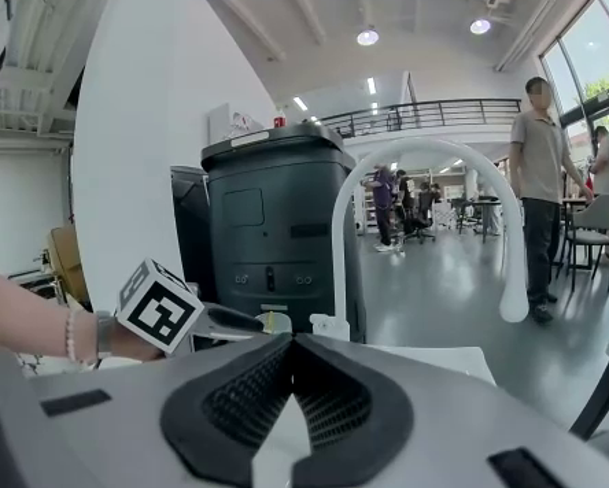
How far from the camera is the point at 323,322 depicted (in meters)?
0.30

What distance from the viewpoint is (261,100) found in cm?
263.0

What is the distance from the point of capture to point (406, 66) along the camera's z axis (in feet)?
12.85

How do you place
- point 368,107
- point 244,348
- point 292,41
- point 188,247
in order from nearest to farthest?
point 244,348 < point 188,247 < point 292,41 < point 368,107

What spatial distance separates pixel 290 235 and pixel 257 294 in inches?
9.62

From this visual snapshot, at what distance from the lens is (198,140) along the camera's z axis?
65.91 inches

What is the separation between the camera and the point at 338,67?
14.041ft

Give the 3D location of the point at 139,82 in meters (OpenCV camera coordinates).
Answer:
(-0.466, -0.453, 0.387)

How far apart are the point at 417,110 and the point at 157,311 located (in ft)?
20.05

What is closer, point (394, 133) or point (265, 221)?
point (265, 221)

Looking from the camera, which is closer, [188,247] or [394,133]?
[188,247]

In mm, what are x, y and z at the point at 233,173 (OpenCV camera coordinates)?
(-243, -243, 665)

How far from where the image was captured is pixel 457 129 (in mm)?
3994

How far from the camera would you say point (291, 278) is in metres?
0.67

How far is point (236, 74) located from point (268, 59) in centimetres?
344.1

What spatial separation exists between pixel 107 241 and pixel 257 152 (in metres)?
0.50

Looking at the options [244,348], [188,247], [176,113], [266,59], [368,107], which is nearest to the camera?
[244,348]

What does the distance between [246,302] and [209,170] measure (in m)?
0.51

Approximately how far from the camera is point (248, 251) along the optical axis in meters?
0.69

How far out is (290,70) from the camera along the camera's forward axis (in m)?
4.47

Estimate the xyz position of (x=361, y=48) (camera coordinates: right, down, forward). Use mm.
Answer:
(1451, -4776, 3790)

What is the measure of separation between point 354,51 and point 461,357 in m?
6.20

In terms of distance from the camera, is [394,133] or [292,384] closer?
[292,384]
